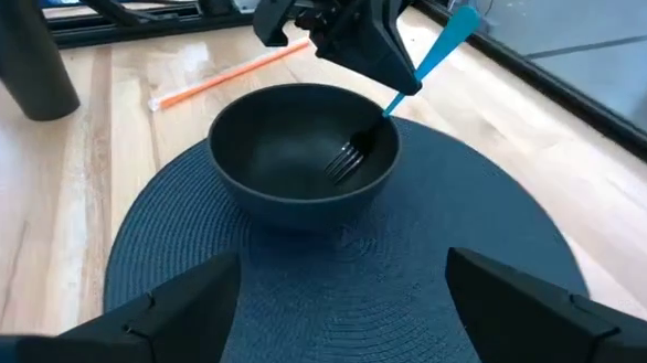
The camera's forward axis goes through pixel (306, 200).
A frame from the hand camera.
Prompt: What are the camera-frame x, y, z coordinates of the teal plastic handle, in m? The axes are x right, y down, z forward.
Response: (0.094, -0.106, 0.240)

